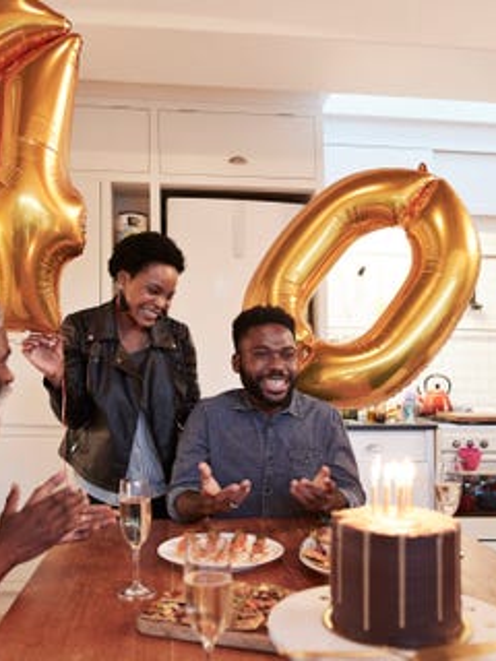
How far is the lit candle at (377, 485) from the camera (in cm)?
92.5
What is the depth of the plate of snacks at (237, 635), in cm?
106.9
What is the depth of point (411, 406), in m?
3.947
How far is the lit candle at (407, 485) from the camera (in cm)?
87.5
